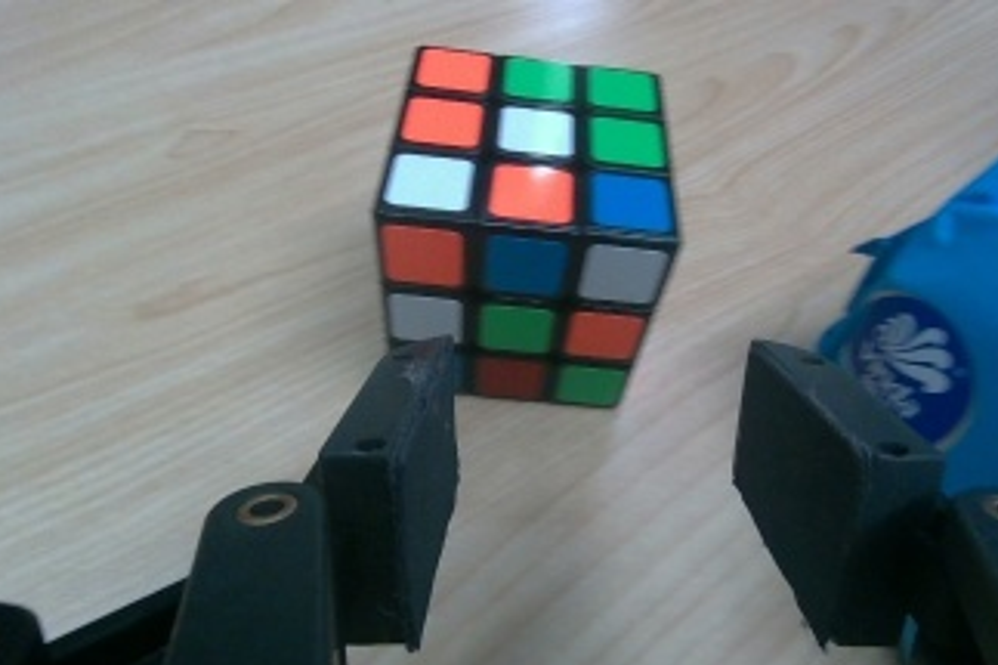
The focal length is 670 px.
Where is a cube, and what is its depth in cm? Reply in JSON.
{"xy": [526, 214], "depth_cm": 12.0}
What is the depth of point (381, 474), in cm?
7.2
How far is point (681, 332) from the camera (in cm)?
18.3
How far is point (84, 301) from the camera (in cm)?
16.8
